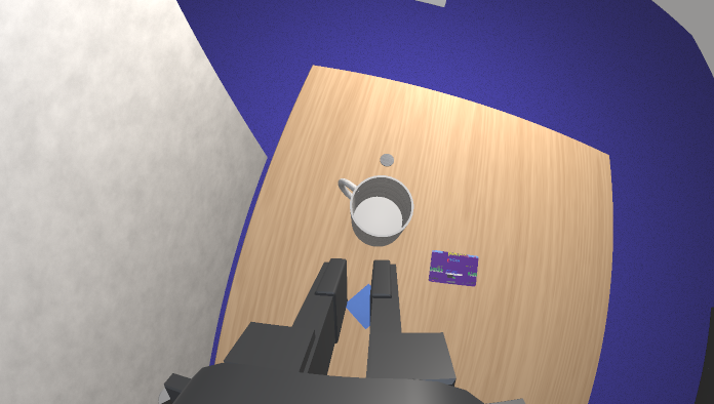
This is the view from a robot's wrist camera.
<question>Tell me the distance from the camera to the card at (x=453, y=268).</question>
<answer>47.8 cm</answer>
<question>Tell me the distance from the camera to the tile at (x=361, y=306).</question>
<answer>46.0 cm</answer>
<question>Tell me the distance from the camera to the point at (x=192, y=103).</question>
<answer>66.1 cm</answer>
